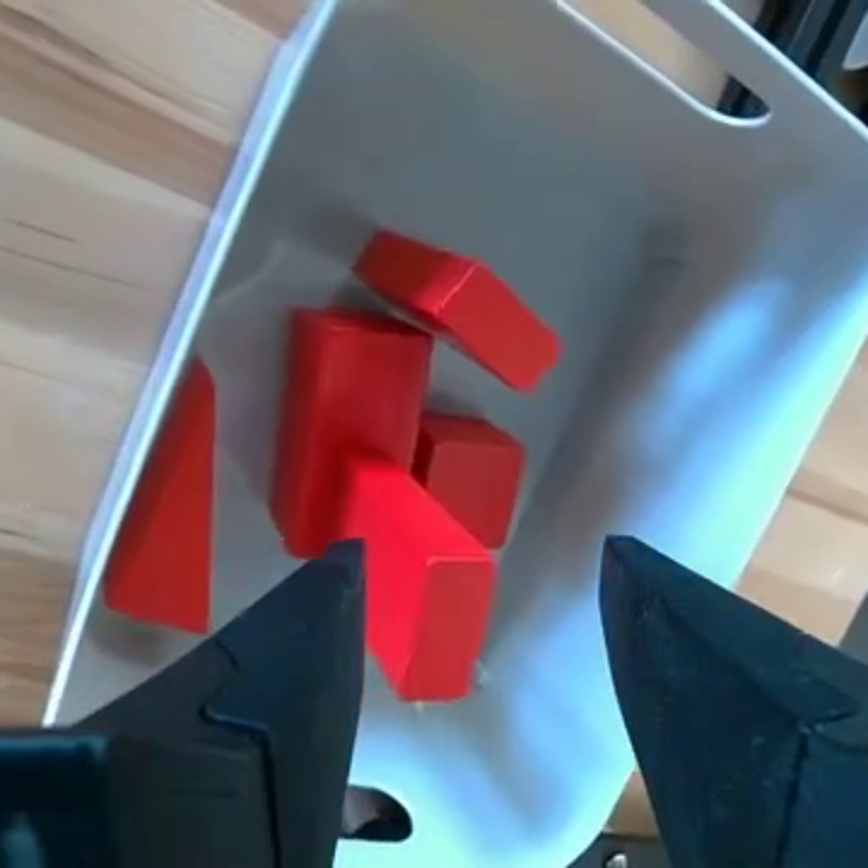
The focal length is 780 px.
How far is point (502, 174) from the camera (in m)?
0.222
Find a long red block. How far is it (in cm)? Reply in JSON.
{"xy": [157, 587], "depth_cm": 18.8}
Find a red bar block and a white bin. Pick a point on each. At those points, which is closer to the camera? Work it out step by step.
Red bar block: at (427, 558), depth ≈ 14.7 cm
White bin: at (695, 232), depth ≈ 23.1 cm
Depths: 14.7 < 23.1
Closer: red bar block
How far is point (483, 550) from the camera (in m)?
0.152
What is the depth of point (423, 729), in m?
0.231
